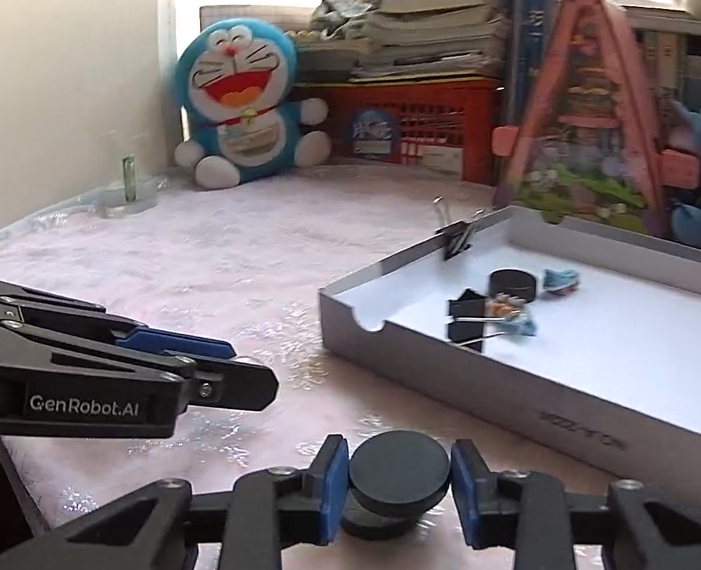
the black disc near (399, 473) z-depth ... 13.2 cm
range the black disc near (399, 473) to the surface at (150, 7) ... 73.3 cm
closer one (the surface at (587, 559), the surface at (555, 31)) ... the surface at (587, 559)
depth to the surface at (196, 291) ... 36.1 cm
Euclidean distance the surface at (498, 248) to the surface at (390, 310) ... 14.9 cm
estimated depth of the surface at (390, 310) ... 30.4 cm
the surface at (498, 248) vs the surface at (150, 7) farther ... the surface at (150, 7)
